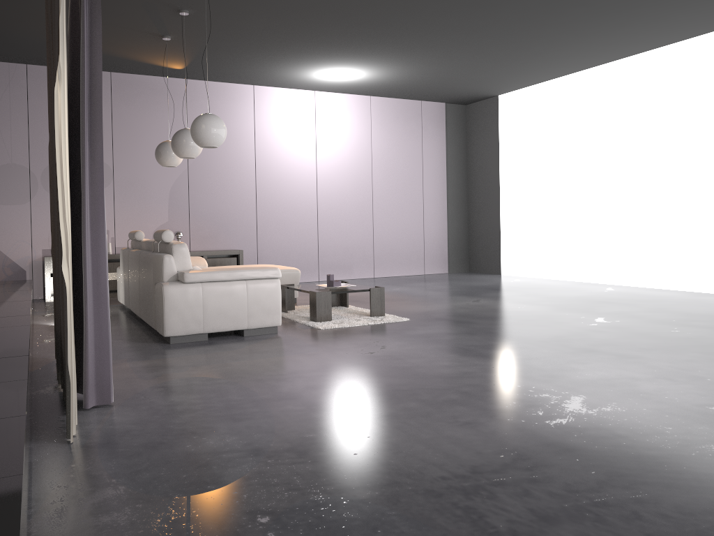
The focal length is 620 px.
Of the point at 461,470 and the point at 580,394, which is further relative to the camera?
the point at 580,394

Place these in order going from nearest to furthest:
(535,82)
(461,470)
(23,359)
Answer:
(461,470)
(23,359)
(535,82)

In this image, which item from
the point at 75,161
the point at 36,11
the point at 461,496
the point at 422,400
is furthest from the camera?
the point at 36,11

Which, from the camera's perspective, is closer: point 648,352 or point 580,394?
point 580,394

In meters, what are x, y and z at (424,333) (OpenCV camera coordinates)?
(0.53, 0.76, 4.85)

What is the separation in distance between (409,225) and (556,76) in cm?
331

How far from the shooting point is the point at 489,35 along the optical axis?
7057mm

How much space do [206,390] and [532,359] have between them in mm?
1991

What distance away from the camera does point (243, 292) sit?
4.83 meters

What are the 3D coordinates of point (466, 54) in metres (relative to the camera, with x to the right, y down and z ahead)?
(1.38, -2.31, 7.82)

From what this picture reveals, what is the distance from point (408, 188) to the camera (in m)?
10.5

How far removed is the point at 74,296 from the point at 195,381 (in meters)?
0.80

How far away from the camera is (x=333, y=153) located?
9.86 m

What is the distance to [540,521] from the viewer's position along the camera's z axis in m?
1.76

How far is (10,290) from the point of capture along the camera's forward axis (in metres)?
5.96

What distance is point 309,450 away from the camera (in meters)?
2.35

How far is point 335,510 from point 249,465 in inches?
19.3

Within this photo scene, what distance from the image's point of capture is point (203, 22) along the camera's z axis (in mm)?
6416

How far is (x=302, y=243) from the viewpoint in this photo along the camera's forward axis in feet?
31.6

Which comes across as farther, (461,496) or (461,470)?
(461,470)

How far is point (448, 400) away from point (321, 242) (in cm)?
690

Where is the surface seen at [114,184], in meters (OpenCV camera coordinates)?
(-3.28, -0.71, 8.35)

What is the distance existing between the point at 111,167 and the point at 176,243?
13.2 feet
